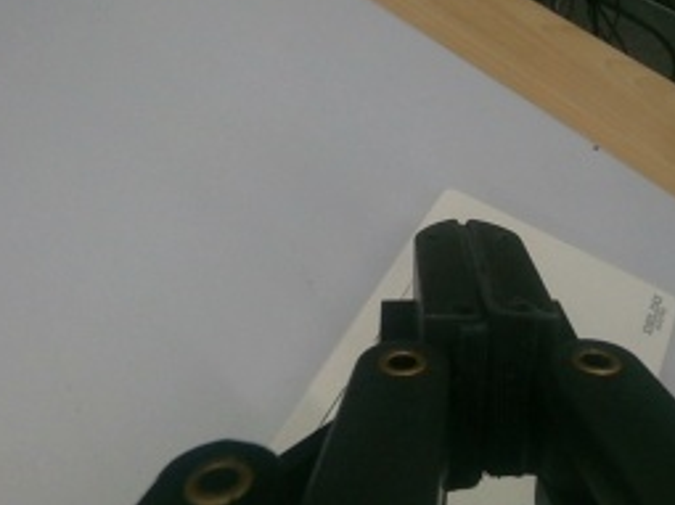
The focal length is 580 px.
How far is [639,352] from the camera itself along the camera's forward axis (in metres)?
0.163

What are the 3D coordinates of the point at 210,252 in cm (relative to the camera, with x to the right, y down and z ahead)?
(-4.4, 0.0, 21.0)

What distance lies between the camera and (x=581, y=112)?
28.6 cm

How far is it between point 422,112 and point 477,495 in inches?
6.51

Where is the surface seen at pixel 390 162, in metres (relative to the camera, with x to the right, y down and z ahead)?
(0.022, -0.037, 0.235)

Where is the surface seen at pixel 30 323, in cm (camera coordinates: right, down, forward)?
(-9.7, 2.2, 19.4)

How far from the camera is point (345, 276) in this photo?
206 millimetres

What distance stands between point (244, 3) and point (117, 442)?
0.216 meters

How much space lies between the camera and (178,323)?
19.5 cm

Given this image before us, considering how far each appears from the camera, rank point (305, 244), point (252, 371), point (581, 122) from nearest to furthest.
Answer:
point (252, 371) < point (305, 244) < point (581, 122)

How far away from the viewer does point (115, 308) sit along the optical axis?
19.8 cm

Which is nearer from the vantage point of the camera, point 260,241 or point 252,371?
point 252,371

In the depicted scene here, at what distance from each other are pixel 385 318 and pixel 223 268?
0.125 metres

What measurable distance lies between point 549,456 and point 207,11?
27.5 cm

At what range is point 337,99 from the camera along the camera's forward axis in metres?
0.256

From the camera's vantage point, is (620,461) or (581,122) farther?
(581,122)

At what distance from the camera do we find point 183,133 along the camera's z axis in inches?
9.52

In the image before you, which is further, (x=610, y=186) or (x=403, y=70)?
(x=403, y=70)

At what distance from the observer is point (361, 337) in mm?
166

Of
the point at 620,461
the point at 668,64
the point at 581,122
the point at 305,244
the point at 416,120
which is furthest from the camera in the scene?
the point at 668,64

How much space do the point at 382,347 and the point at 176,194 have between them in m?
0.166

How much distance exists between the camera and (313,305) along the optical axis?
0.652 ft

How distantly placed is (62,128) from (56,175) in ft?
0.084
